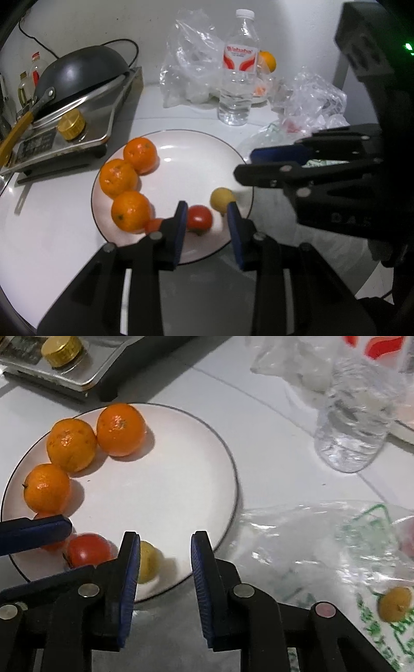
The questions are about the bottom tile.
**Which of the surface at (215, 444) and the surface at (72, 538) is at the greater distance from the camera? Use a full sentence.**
From the camera's viewpoint, the farther of the surface at (215, 444) and the surface at (72, 538) is the surface at (215, 444).

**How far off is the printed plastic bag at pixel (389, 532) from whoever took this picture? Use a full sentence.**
In camera coordinates, the printed plastic bag at pixel (389, 532) has a depth of 6.6 in.

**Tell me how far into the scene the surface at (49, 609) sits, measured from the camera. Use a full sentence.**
Looking through the camera, the surface at (49, 609) is about 2.8 in away.

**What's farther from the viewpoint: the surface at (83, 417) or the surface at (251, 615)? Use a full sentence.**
Seen from the camera, of the surface at (83, 417) and the surface at (251, 615) the further one is the surface at (83, 417).

